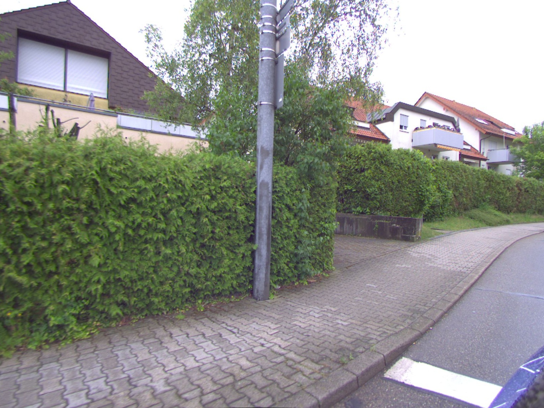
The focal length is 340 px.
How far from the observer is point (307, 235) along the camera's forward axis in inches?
235

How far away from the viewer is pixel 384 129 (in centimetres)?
2798

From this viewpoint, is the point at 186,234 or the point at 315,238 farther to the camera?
the point at 315,238

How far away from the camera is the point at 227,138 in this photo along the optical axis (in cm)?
543

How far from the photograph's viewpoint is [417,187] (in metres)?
13.9

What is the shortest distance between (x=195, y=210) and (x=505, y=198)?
26371mm

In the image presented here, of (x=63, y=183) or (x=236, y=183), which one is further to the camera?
(x=236, y=183)

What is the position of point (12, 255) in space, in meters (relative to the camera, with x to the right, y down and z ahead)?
(-2.36, 0.45, 2.99)

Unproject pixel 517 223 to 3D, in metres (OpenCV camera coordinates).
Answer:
(15.40, 1.20, 21.80)

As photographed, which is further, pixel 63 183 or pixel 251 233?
pixel 251 233

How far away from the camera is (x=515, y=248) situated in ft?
36.8

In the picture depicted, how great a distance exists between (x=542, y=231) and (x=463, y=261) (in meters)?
13.8

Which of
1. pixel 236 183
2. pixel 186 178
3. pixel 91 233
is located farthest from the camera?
pixel 236 183

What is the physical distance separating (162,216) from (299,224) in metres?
2.60

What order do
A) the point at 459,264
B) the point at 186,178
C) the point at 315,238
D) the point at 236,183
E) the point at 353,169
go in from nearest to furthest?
the point at 186,178 → the point at 236,183 → the point at 315,238 → the point at 459,264 → the point at 353,169

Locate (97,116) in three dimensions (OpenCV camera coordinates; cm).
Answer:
(-649, -313, 1229)

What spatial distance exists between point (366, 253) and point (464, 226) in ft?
37.1

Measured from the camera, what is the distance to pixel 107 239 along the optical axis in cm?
351

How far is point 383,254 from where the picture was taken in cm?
862

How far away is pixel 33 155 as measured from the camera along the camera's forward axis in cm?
315

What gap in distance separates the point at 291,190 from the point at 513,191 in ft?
84.0

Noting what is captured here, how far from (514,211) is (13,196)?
3006 cm

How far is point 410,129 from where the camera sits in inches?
1138
